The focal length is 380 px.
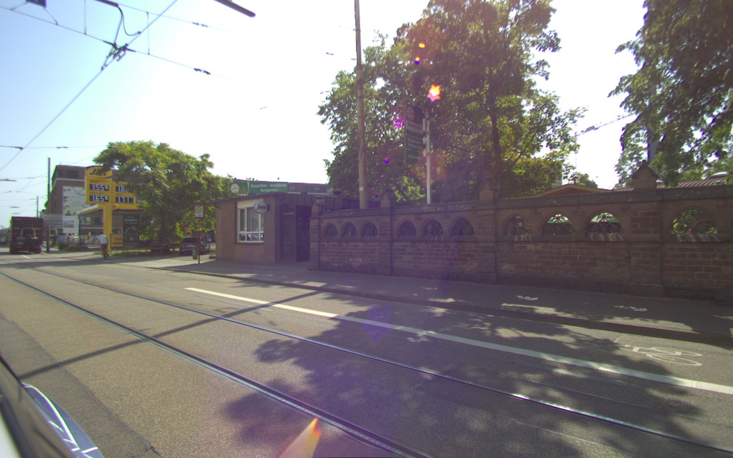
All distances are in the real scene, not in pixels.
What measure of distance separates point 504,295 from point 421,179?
91.1 ft

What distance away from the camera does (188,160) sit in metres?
30.3

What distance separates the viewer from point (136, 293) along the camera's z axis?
10.3 metres

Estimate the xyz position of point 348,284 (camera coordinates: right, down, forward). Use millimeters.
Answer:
(-363, 1638, 11259)

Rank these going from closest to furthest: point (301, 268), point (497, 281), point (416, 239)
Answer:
point (497, 281) → point (416, 239) → point (301, 268)

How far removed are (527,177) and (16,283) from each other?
18.3m

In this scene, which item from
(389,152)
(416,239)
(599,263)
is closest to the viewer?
(599,263)

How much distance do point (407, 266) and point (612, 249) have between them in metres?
5.54

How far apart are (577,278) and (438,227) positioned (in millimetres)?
3942

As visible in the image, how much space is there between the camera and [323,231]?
14.8 metres

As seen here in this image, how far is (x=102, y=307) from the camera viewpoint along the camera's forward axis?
27.2 ft

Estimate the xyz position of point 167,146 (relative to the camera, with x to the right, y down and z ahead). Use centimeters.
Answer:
(-1669, -682, 3284)

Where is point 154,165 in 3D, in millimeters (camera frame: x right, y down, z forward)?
(-15336, -4469, 28294)

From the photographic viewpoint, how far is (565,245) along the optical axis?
916 centimetres

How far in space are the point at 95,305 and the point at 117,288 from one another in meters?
3.62

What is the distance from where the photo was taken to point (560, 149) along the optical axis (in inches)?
506

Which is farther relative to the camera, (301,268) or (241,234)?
(241,234)

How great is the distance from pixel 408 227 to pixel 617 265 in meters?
6.58

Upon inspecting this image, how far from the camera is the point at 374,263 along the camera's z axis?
13.0 m

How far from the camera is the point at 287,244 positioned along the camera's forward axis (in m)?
18.4

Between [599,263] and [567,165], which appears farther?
[567,165]

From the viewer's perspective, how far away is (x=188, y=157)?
103 ft
